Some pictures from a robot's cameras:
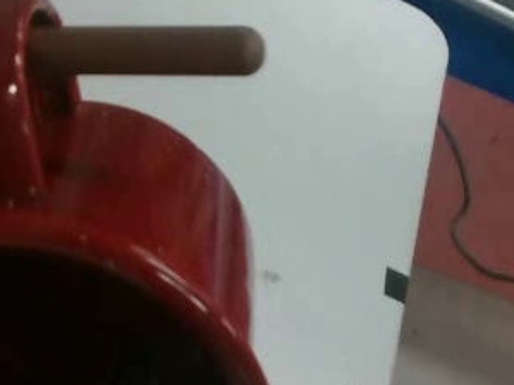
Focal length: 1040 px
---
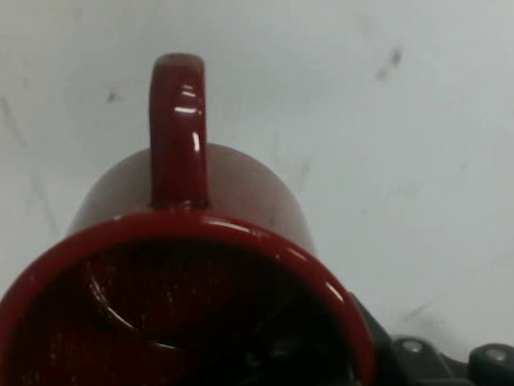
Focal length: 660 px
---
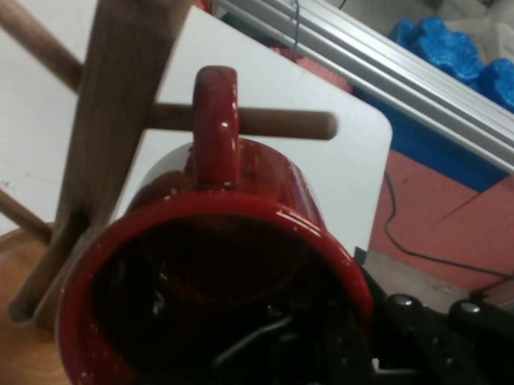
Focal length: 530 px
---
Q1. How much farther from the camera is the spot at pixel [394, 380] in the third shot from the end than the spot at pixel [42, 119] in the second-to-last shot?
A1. 83.9 cm

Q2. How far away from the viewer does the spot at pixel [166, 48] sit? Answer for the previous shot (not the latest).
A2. 38.9 cm

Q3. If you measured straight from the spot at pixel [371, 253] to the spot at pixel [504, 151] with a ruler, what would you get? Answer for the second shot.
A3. 9.1 cm

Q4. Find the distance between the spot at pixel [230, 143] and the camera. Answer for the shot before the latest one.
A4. 38.5 cm

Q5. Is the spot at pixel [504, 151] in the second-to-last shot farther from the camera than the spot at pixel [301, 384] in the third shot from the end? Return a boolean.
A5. False

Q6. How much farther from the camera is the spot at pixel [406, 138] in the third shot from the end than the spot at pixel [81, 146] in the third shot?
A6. 43.8 cm

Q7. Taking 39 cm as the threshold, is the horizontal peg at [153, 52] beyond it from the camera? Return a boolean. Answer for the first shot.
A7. False

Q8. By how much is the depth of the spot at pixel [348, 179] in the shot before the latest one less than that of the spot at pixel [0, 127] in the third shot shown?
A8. 8.3 cm

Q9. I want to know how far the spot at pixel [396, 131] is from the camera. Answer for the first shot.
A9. 62.8 cm

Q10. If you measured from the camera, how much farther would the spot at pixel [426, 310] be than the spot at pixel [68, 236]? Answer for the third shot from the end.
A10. 111.2 cm

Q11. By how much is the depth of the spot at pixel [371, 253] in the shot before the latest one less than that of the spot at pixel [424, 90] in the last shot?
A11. 45.3 cm

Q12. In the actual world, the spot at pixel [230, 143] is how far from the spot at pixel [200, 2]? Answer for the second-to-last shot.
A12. 8.5 cm

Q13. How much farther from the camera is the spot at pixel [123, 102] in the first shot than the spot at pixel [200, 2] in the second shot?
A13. 17.5 cm

